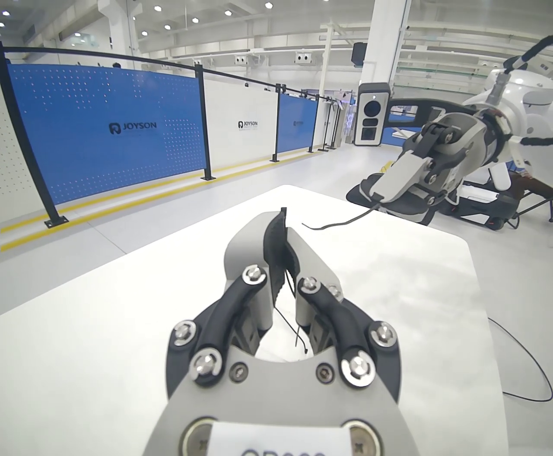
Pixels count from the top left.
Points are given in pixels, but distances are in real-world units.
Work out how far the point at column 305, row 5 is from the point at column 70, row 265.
6099 mm.
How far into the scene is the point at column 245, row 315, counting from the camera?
83 mm.
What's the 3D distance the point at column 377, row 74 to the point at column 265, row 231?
4865 mm.
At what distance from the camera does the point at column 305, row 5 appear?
4120 mm.
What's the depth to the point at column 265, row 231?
109 mm.
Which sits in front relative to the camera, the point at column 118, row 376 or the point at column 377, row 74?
The point at column 118, row 376.
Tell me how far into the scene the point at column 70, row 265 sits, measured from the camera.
1101 mm.
